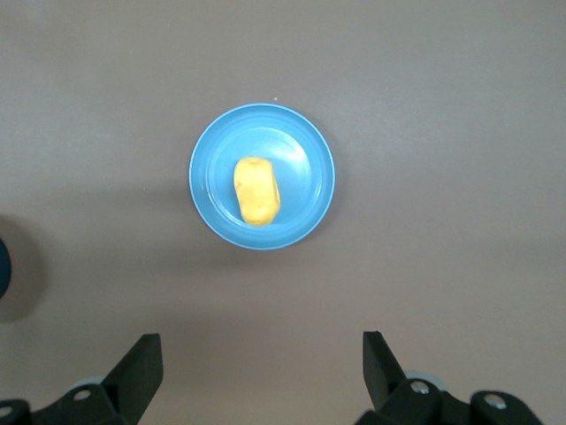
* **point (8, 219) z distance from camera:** 51.6 centimetres
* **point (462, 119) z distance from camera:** 45.7 centimetres
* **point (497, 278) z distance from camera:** 49.1 centimetres
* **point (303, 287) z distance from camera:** 50.9 centimetres
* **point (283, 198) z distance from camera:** 48.3 centimetres
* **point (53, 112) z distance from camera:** 48.5 centimetres
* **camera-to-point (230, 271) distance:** 51.1 centimetres
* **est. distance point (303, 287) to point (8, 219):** 46.1 centimetres
